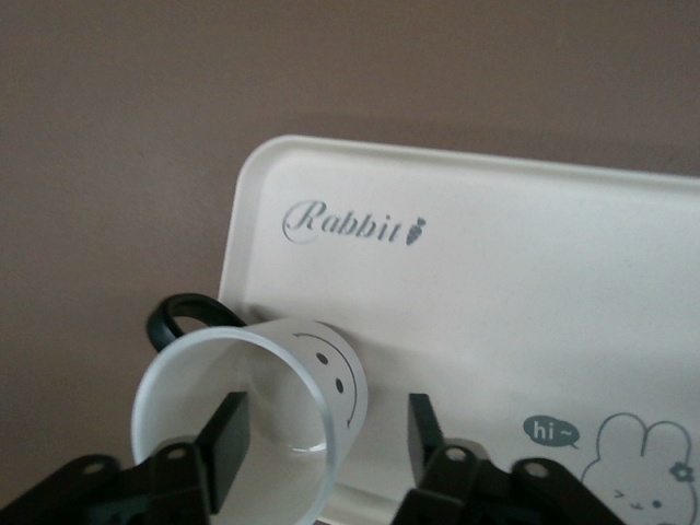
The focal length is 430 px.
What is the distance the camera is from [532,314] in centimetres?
22.8

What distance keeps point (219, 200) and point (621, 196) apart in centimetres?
23.5

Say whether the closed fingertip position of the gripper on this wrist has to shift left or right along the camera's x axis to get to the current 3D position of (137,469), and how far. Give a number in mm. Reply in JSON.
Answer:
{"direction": "left", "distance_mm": 49}

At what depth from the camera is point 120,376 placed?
292 millimetres

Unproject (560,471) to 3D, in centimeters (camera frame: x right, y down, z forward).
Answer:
(5.2, 5.1, 10.5)

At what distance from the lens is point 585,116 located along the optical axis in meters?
0.226

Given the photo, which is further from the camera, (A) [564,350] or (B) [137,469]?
(A) [564,350]

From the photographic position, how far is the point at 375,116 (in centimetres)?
25.4

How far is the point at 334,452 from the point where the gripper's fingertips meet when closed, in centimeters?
1.0

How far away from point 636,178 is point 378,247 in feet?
0.453

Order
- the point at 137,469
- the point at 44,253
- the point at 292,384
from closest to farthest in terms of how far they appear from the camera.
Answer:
the point at 137,469 → the point at 292,384 → the point at 44,253

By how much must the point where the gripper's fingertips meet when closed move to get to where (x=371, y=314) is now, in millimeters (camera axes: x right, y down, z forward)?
(21, -35, 84)

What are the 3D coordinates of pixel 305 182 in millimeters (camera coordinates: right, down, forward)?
(-29, -52, 260)

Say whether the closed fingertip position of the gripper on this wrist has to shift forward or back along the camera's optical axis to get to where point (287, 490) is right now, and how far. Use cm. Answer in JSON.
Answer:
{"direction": "forward", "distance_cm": 4.3}

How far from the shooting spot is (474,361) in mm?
234

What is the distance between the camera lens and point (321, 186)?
0.844ft

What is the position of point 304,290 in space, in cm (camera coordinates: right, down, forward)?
(-3.0, 1.4, 25.8)

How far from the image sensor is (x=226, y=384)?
24.2 cm

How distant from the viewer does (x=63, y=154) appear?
1.013 ft

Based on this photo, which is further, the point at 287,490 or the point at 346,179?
the point at 346,179

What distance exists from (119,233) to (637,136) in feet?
1.066

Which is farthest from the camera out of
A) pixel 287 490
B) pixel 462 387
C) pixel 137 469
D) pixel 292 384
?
pixel 292 384

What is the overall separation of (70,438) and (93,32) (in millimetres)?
294

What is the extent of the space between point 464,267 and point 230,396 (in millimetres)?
143

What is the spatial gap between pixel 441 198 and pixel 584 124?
0.085 m

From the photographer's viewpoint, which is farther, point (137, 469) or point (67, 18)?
point (67, 18)

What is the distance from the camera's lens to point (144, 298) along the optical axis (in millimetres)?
289
